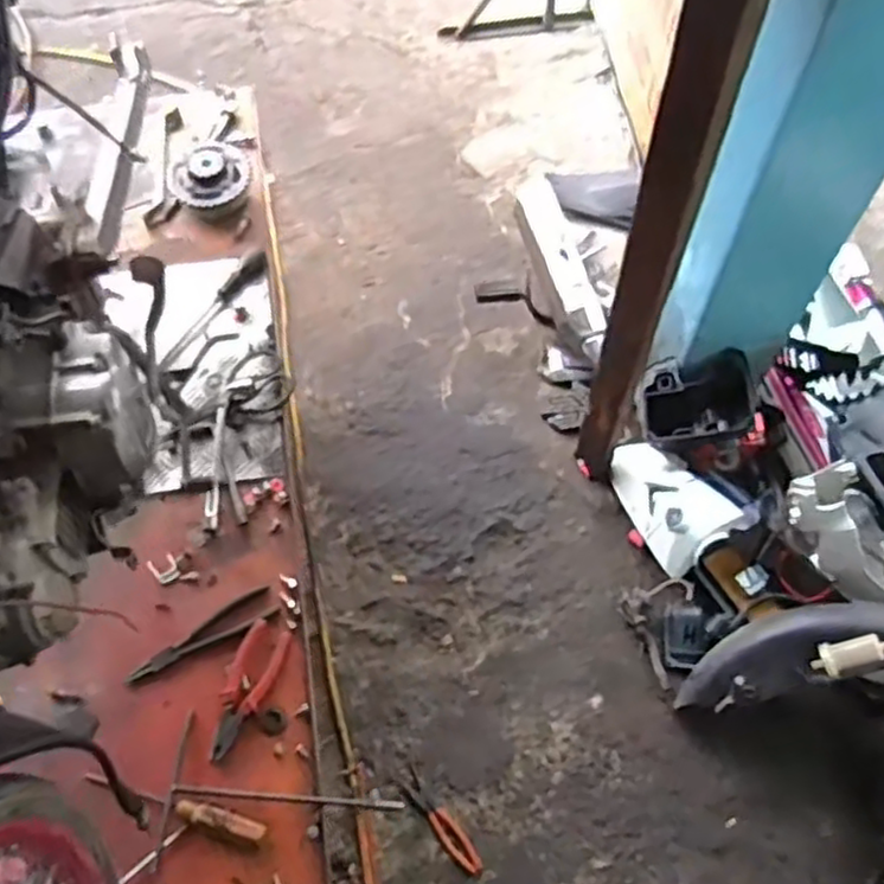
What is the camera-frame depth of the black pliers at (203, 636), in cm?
108.1
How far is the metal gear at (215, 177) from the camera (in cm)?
133.5
